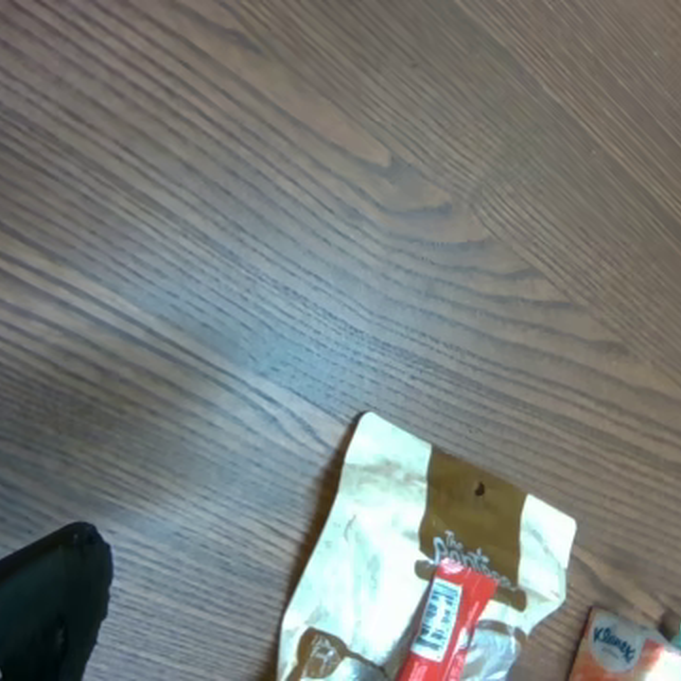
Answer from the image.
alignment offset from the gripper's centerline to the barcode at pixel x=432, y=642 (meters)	right: 0.004; down: 0.164
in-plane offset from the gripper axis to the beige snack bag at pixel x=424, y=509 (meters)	right: 0.001; down: 0.124
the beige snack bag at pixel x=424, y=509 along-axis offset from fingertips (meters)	0.151
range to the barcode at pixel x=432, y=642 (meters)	0.268
